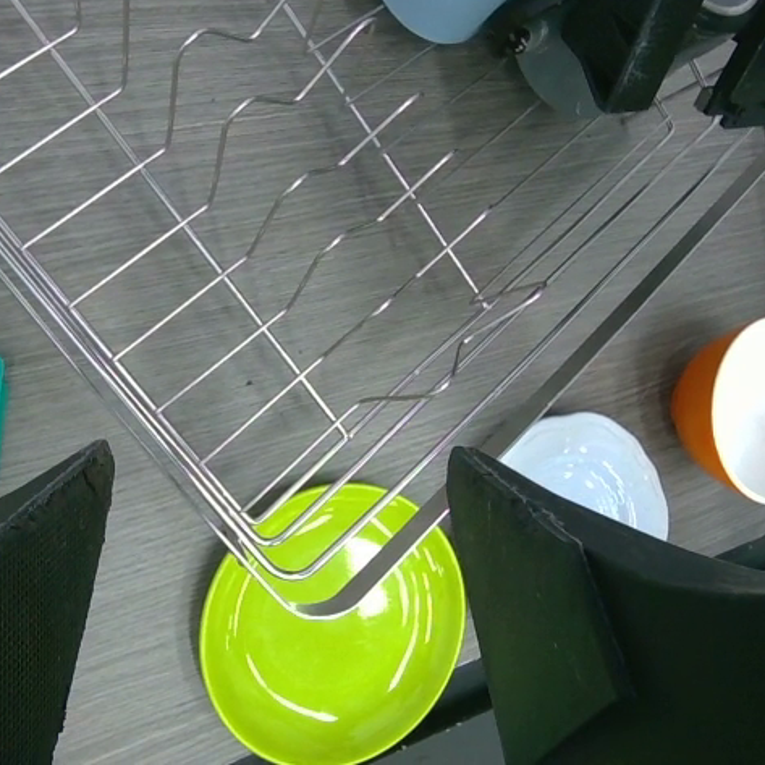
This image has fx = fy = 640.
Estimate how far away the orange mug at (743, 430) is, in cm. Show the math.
Actual size ≈ 9.9 cm
Opposite edges: (743, 329), (743, 494)
Apparent size = 494 − 329 = 165 px
Depth = focal length × actual size / apparent size = 640 × 9.9 / 165 = 38.4 cm
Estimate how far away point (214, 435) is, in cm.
32.9
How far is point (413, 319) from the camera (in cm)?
36.7
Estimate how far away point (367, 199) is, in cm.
35.7
